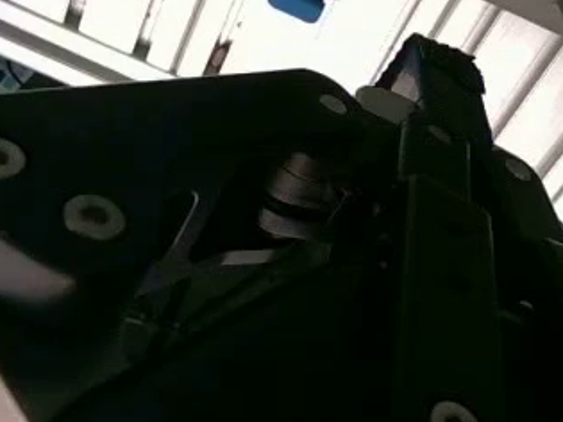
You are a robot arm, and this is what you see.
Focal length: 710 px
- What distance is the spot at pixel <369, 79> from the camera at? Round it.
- 39 cm.
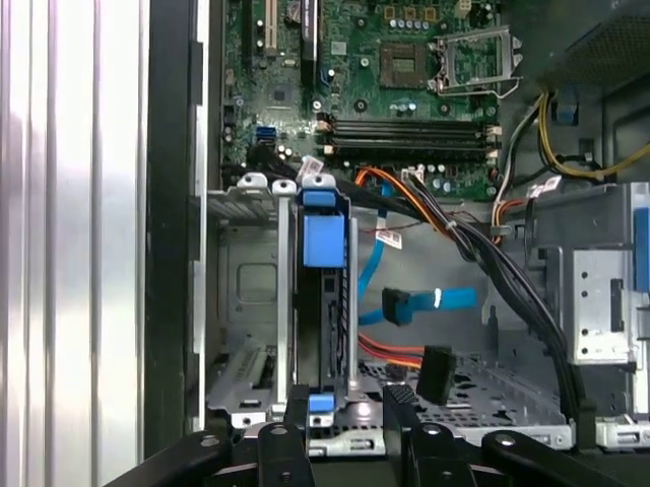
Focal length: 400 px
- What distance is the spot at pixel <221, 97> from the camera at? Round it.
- 35 cm.
